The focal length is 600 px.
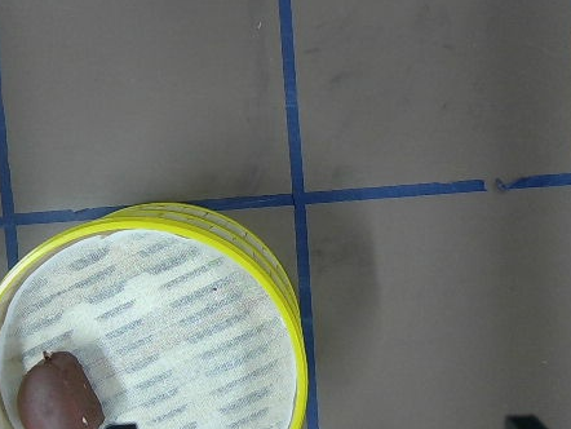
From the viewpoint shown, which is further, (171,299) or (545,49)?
(545,49)

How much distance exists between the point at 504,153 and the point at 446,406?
222mm

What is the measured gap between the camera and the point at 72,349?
0.427 metres

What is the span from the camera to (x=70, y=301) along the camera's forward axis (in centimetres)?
42.1

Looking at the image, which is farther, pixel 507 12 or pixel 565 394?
pixel 565 394

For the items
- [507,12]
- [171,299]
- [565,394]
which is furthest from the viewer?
[565,394]

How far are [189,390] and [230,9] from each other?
0.987ft

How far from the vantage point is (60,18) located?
48.7 centimetres

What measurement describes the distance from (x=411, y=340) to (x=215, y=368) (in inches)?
7.08

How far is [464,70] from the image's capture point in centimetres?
49.1

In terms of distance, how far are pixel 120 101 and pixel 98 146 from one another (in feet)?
0.138

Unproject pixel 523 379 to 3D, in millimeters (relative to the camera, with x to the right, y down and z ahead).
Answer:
(205, 142, 517)

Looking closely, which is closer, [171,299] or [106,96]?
[171,299]

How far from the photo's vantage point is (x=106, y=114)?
495 millimetres

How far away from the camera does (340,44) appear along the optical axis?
48.9 cm

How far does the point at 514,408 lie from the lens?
520mm

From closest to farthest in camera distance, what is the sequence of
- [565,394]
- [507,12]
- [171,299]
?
[171,299], [507,12], [565,394]

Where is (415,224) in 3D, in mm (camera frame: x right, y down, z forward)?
(109, 8, 504)

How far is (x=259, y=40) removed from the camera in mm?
489

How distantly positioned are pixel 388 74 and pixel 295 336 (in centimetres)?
23.3

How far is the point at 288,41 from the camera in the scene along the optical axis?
0.489m

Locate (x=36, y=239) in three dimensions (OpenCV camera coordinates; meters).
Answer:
(-0.212, 0.021, 0.506)

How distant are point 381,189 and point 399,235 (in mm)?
42
